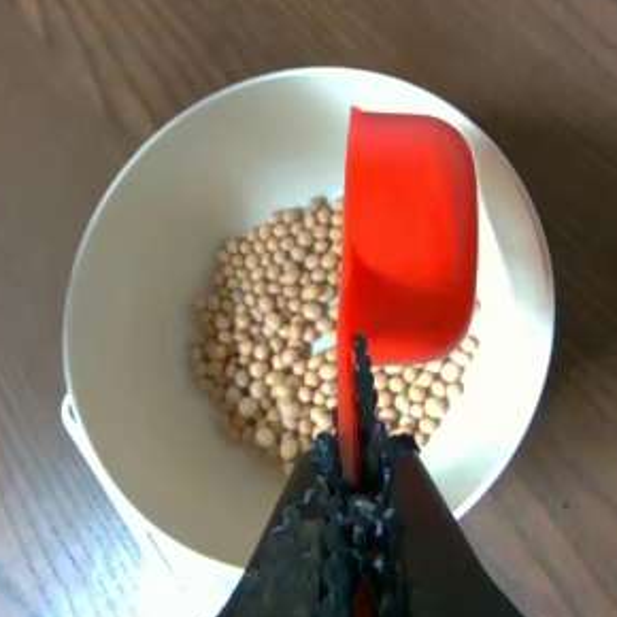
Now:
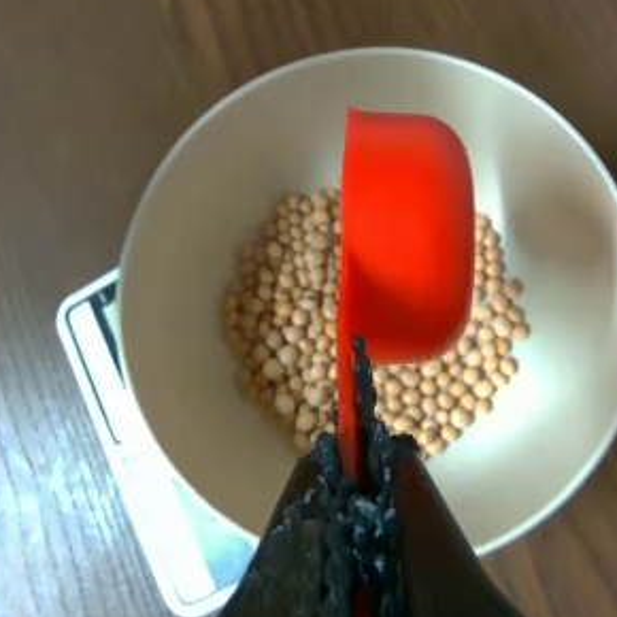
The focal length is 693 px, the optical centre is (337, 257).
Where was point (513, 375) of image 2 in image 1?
[476, 351]
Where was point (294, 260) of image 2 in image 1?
[245, 300]
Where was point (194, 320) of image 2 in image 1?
[160, 380]
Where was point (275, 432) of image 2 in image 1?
[261, 466]
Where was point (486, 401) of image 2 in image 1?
[455, 384]
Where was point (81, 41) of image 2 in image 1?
[36, 160]
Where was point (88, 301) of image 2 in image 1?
hidden
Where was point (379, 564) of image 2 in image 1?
on the gripper
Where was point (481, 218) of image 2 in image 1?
hidden
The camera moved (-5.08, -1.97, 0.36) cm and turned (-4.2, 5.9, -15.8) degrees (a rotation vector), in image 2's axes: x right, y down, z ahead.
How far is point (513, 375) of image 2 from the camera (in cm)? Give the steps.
Same point in image 1: (476, 351)
Lens distortion: small
With the camera's turn undone = (476, 351) rotated by (4.2, -5.9, 15.8) degrees = (380, 323)
Parallax in x = 380 - 513 = -133 px
Pixels from centre = 380 - 337 = 43 px
Depth = (focal length * move right - pixels from centre * move ahead) / parallax = (693 * (-5.08) - 43 * 0.36) / (-133) = (-3520.44 - 15.48) / (-133) = -3535.92 / (-133) = 26.6 cm
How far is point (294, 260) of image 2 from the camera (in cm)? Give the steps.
Same point in image 1: (245, 300)
Lens distortion: small
With the camera's turn undone = (245, 300) rotated by (4.2, -5.9, 15.8) degrees = (171, 213)
Parallax in x = 171 - 294 = -123 px
Pixels from centre = 171 - 337 = -166 px
Depth = (focal length * move right - pixels from centre * move ahead) / parallax = (693 * (-5.08) - (-166) * 0.36) / (-123) = (-3520.44 - (-59.76)) / (-123) = -3460.68 / (-123) = 28.1 cm
